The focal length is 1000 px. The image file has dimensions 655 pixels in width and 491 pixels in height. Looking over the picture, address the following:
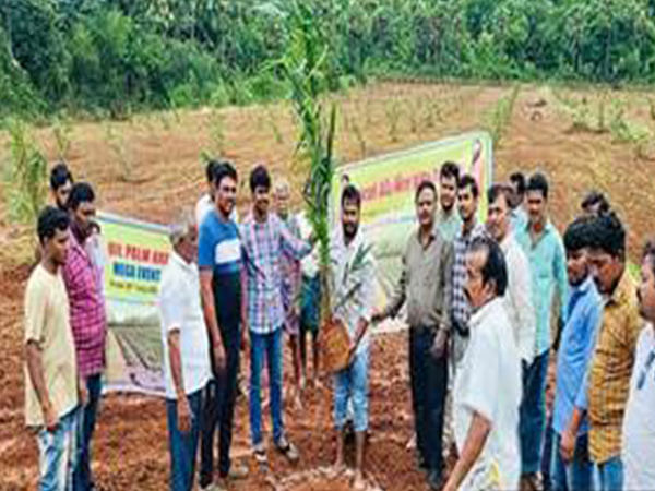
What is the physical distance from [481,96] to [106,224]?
24907 mm

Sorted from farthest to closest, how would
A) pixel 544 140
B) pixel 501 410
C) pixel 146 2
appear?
1. pixel 146 2
2. pixel 544 140
3. pixel 501 410

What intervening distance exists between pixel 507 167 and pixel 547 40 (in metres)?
26.3

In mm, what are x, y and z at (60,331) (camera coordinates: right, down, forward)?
(-1196, 384, 4484)

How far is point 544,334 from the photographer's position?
5473 mm

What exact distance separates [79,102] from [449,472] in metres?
22.2

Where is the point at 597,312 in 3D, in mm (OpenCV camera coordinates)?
(1131, 281, 4188)

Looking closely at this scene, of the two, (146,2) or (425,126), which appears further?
(146,2)

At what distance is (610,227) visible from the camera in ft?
12.3

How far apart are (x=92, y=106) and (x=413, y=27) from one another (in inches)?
733

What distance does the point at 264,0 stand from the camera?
1650 inches

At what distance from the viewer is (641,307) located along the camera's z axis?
11.5ft

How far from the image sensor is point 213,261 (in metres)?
5.28

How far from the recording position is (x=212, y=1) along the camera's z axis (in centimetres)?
3488

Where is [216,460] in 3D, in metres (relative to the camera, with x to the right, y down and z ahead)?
(-0.63, 1.23, 5.71)

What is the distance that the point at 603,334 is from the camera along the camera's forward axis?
3.88 meters

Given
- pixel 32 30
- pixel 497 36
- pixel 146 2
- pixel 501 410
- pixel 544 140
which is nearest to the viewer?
pixel 501 410

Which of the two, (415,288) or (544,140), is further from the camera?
(544,140)

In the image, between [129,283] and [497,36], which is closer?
[129,283]

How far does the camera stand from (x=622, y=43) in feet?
125

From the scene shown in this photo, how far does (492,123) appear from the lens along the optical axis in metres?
18.7

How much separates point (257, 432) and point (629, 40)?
35458mm

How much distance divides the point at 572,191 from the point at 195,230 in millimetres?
10381
